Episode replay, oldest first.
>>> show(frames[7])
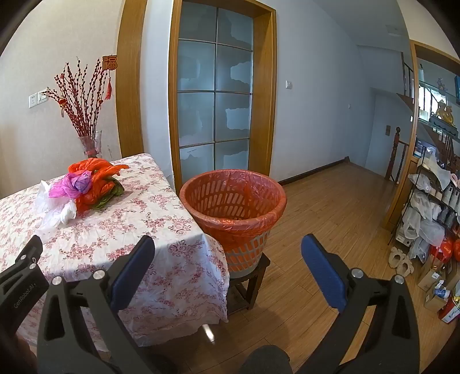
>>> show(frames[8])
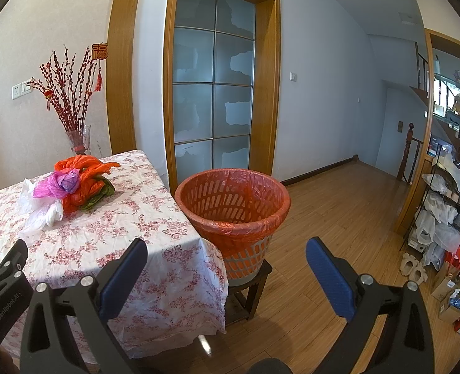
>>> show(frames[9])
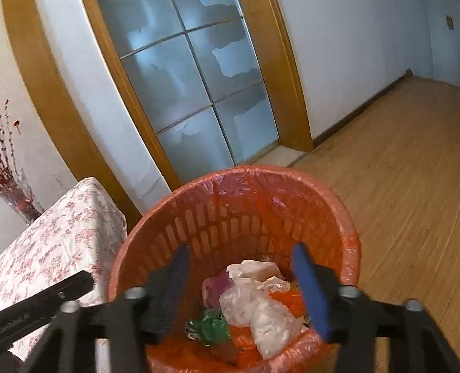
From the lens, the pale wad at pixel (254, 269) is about 0.3 m away.
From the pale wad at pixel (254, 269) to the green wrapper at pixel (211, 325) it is 0.1 m.
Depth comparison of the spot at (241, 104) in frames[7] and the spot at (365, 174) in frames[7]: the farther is the spot at (365, 174) in frames[7].
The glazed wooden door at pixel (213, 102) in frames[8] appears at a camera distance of 1.6 m.
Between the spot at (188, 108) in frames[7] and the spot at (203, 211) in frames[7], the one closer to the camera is the spot at (203, 211) in frames[7].
